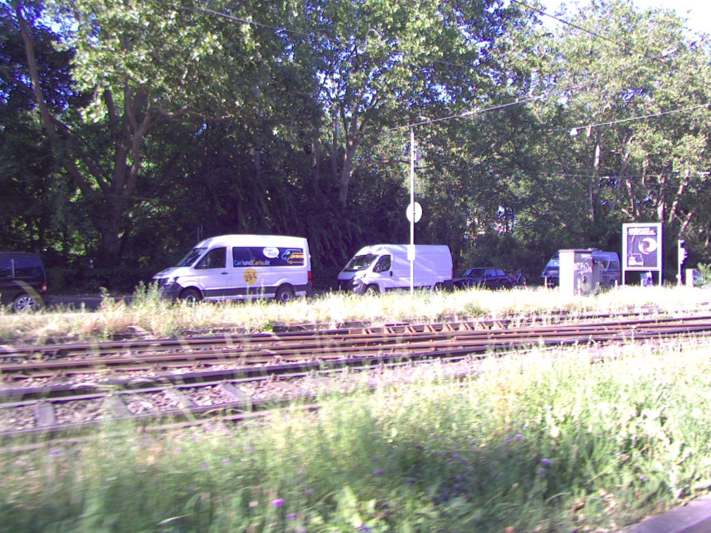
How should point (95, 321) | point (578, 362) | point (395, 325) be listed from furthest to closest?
point (395, 325)
point (95, 321)
point (578, 362)

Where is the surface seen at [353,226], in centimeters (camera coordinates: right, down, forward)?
(-12, -216, 2932)

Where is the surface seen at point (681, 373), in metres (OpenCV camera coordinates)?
(3.65, 1.16, 6.06)

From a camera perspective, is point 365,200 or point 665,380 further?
point 365,200

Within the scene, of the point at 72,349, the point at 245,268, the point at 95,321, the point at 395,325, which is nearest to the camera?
the point at 72,349

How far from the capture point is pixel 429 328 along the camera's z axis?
39.6 ft

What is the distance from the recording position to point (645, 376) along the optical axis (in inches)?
192

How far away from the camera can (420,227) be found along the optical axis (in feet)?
107

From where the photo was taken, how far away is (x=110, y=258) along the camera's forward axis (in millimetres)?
22554

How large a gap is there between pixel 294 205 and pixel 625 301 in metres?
16.3

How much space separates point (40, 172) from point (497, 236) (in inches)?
1336

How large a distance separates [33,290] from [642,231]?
77.6 feet

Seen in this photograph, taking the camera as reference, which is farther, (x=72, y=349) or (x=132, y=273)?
(x=132, y=273)

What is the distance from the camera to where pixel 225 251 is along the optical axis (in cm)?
1817

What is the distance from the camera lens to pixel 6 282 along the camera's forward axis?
14.5 meters

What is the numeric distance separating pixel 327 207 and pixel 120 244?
10.8 metres

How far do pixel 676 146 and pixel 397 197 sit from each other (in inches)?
825

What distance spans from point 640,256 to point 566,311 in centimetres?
872

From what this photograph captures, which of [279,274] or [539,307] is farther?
[279,274]

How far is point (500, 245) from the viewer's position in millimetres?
43731

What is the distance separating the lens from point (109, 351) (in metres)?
8.33

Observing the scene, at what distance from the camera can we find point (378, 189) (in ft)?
108

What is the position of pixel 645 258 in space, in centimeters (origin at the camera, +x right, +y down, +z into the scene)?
(1264, -34, 2341)
